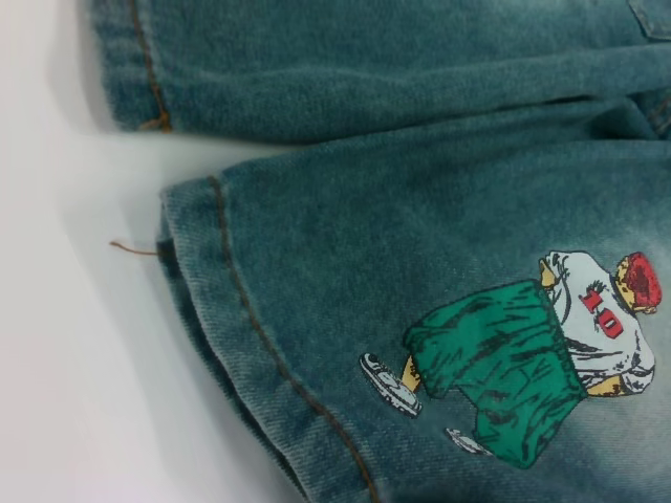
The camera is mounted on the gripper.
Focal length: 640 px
Quick one: pixel column 231, row 243 or pixel column 420, row 139, which is farther out from the camera?
pixel column 420, row 139
Locate the printed leg and estimate the distance from the camera (metres).
column 241, row 314, 0.166m
How far does the camera sit from pixel column 431, row 208?
0.203m
